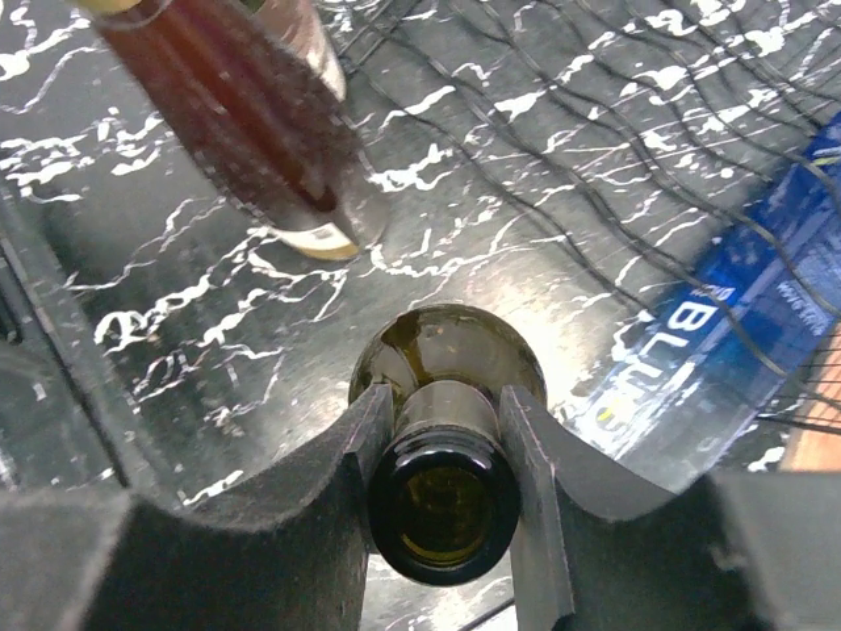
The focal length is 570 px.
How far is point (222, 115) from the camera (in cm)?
19.2
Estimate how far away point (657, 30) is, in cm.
40.7
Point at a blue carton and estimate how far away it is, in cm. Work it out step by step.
Position in the image: (680, 397)
Opposite edges: (721, 240), (827, 330)
Size in pixels = √((827 - 721)² + (330 - 240)²) = 139 px
Actual size ≈ 8.1 cm
Distance = focal length × actual size / size in pixels = 570 × 8.1 / 139 = 33.2 cm
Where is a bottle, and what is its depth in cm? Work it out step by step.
Position in the image: (250, 111)
Opposite edges: (186, 150), (302, 62)
Size in pixels = √((302 - 186)² + (150 - 62)²) = 146 px
Actual size ≈ 5.5 cm
Distance = focal length × actual size / size in pixels = 570 × 5.5 / 146 = 21.5 cm
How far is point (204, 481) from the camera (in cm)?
39.7
